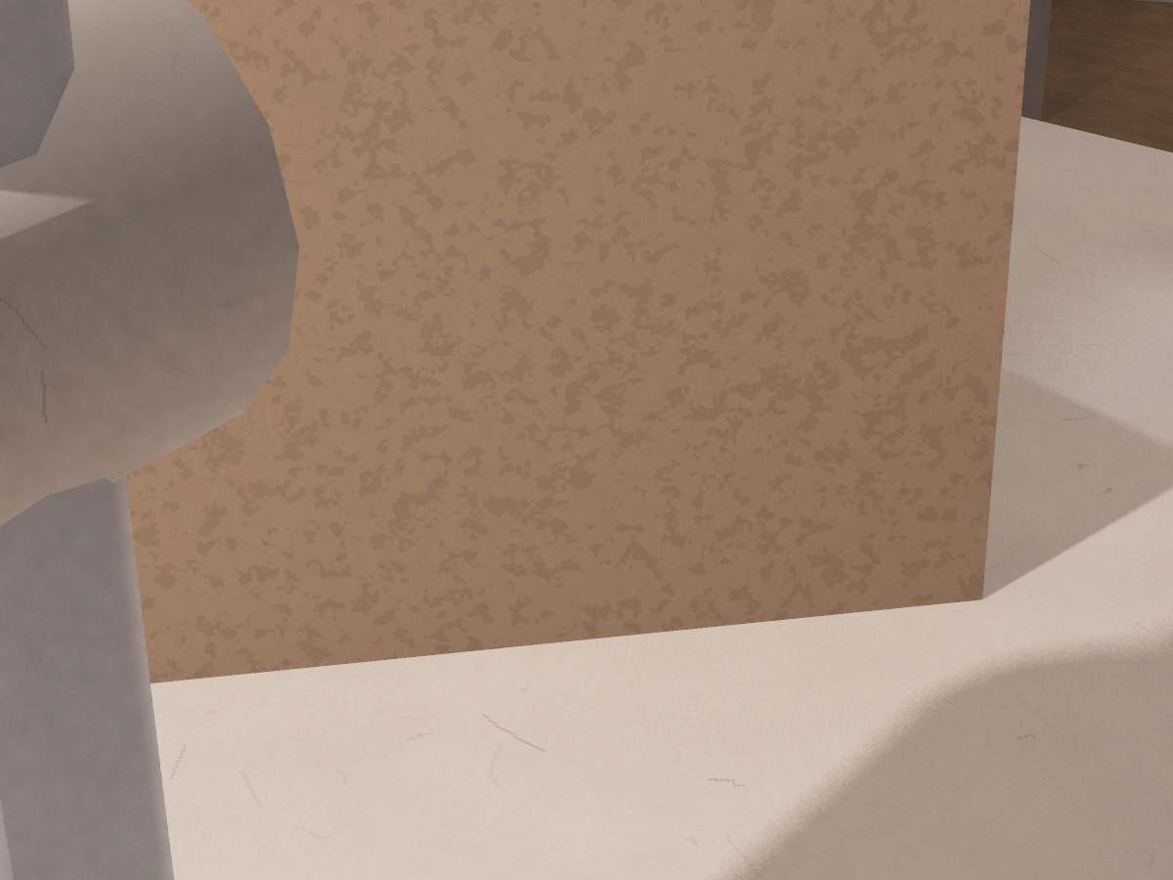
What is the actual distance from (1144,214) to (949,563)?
25.7 centimetres

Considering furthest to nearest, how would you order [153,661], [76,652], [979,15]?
1. [153,661]
2. [979,15]
3. [76,652]

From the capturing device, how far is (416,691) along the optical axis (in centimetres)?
53.9

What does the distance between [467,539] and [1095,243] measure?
30.2 centimetres

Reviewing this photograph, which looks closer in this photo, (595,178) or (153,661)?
(595,178)

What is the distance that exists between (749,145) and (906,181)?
37 millimetres

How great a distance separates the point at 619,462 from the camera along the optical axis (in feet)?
1.757

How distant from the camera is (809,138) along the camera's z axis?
50.5 centimetres

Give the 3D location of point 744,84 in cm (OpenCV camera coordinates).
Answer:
(3.3, -7.5, 49.7)

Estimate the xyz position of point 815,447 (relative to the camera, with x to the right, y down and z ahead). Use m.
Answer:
(0.053, 0.002, 0.542)

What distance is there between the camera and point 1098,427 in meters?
0.647

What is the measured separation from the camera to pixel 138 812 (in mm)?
301

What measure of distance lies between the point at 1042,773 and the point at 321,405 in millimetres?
176

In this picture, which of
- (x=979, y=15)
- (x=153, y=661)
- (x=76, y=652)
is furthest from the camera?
(x=153, y=661)

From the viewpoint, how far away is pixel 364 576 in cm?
53.9

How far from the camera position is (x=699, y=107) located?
0.498 m

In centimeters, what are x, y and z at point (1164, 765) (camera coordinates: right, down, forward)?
(12.6, 7.1, 51.1)

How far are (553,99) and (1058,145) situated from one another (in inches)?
15.12

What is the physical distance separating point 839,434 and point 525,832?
0.394 feet

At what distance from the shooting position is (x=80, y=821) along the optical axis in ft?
0.952

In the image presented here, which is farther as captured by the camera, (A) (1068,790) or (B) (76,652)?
(A) (1068,790)

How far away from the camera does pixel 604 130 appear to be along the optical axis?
497 millimetres
